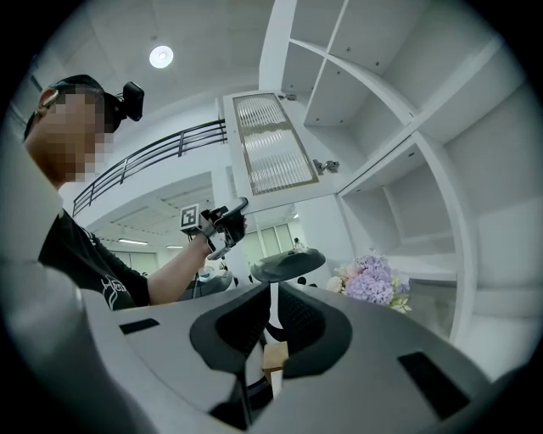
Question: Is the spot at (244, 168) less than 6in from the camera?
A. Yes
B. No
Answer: B.

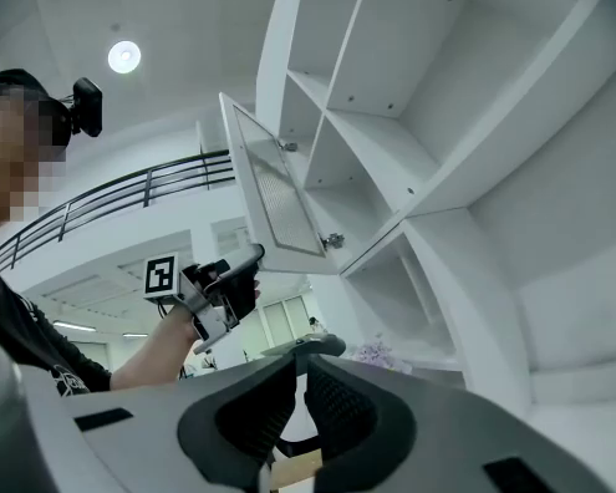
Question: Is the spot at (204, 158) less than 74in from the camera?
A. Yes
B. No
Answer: B.

